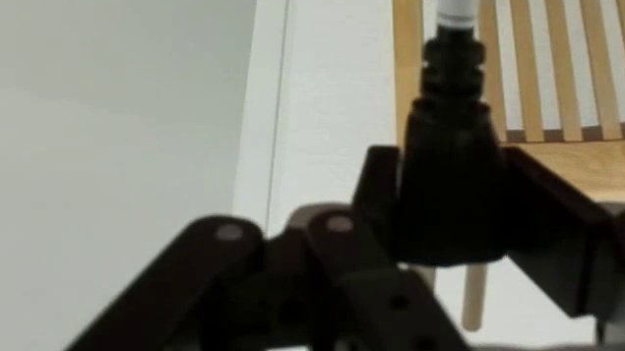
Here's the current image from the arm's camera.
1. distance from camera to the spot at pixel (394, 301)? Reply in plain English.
Somewhere near 0.10 metres.
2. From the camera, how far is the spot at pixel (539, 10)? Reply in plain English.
The spot at pixel (539, 10) sits about 0.95 metres away.
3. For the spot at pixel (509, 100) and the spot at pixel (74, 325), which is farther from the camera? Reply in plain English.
The spot at pixel (74, 325) is further.
